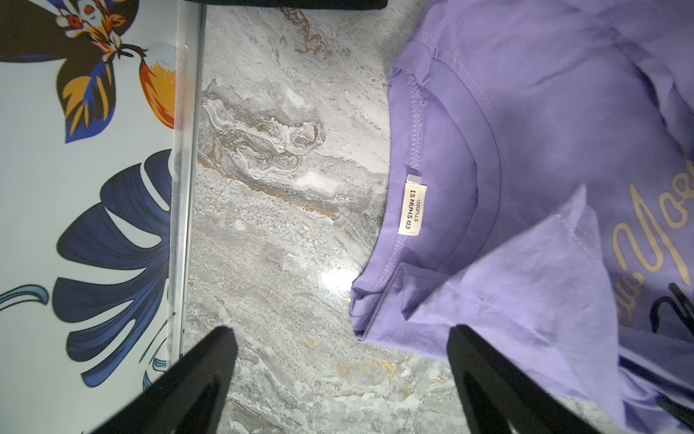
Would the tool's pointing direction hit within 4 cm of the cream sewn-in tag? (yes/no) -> No.
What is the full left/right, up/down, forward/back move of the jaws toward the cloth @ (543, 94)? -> 13.8 cm right; 7.6 cm up; 11.7 cm forward.
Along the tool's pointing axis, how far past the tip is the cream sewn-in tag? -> 11.4 cm.
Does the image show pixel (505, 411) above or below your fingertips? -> Below.
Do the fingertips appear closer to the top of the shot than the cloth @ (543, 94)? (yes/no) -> No.
